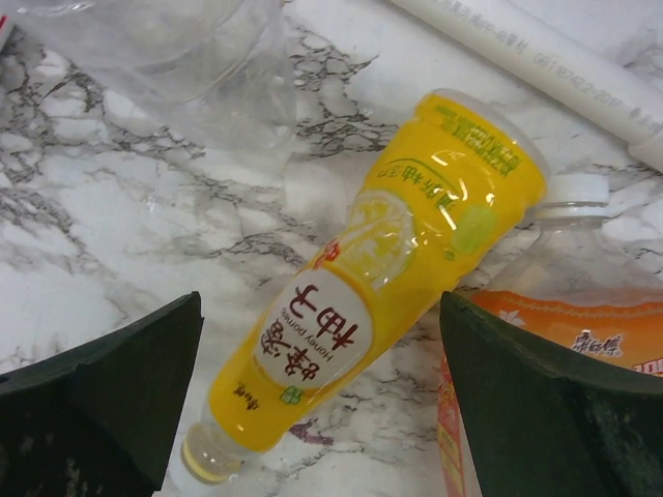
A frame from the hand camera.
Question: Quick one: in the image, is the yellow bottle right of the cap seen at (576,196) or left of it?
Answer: left

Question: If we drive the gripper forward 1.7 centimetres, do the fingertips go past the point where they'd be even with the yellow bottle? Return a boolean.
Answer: false

